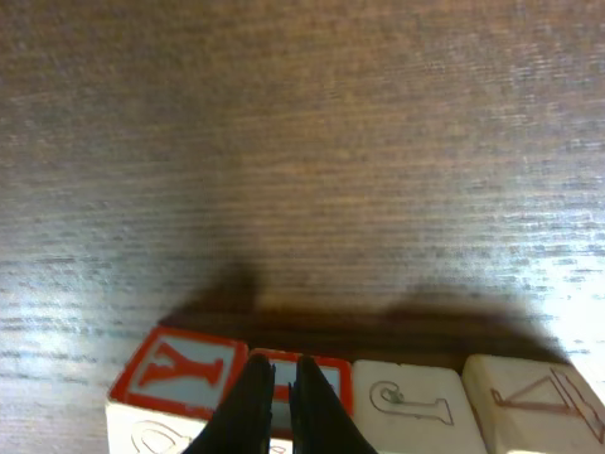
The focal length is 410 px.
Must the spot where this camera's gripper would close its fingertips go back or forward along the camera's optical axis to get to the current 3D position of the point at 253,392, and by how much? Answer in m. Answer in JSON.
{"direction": "back", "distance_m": 0.022}

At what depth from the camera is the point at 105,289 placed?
0.118 meters

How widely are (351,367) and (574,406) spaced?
52 millimetres

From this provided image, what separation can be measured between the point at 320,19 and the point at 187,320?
88mm

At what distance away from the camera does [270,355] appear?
11.2 cm

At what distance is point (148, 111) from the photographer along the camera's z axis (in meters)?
0.096

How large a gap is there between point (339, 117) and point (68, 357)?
0.115 m

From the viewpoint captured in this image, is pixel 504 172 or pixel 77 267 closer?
pixel 504 172

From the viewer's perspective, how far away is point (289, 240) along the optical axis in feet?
0.350

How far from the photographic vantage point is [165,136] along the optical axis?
99 mm

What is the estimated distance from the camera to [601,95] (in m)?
0.088

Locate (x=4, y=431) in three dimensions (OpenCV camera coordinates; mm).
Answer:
(-113, 78, 147)

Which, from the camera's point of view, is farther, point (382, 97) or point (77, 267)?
point (77, 267)

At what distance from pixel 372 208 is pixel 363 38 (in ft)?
0.126

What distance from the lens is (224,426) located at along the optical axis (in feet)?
0.200

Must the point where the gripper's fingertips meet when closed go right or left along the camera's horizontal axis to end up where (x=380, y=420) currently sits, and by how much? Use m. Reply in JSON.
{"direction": "right", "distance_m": 0.023}

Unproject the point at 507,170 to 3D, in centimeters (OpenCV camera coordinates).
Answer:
(4.6, -1.3, 9.5)

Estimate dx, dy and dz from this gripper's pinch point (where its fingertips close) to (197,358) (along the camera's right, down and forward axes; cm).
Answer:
(-2.3, 0.1, 1.5)

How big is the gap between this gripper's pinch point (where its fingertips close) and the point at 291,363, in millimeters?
13

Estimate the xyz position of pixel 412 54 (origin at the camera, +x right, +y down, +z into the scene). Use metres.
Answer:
(0.023, -0.036, 0.088)

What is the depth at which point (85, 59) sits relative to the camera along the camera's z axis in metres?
0.093

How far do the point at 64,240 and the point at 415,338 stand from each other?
10.2 centimetres

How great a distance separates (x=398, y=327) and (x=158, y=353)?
0.066m

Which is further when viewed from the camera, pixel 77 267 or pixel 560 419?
pixel 77 267

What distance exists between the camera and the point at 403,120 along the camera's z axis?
0.093m
